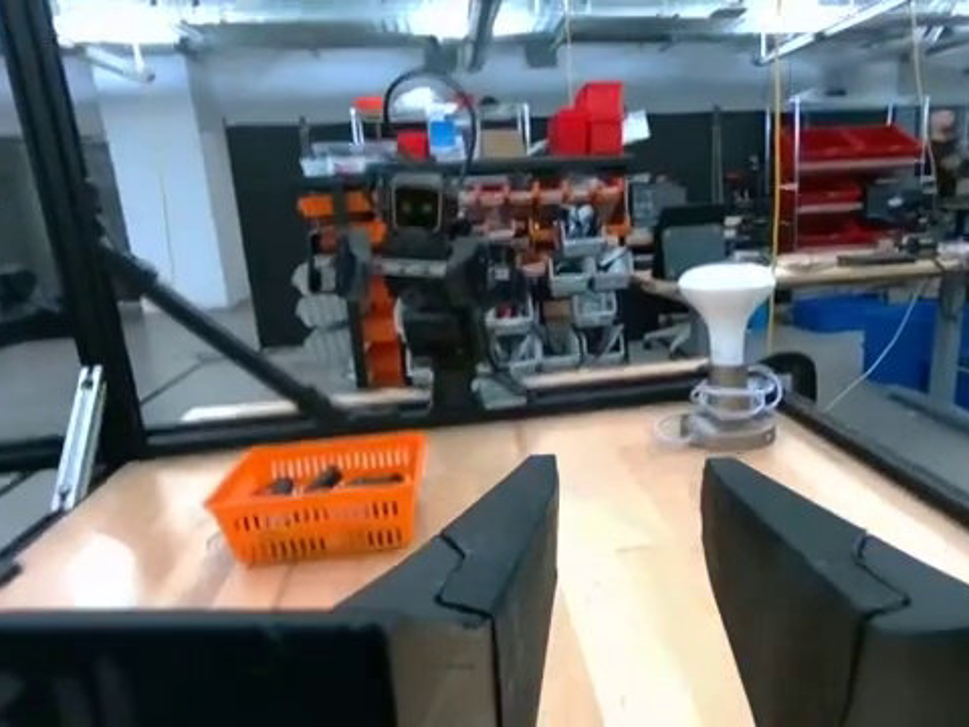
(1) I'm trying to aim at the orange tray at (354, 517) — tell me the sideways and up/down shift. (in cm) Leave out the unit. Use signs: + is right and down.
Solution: [-16.5, +21.8]
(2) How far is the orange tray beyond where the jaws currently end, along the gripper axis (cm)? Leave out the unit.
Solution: 31.3
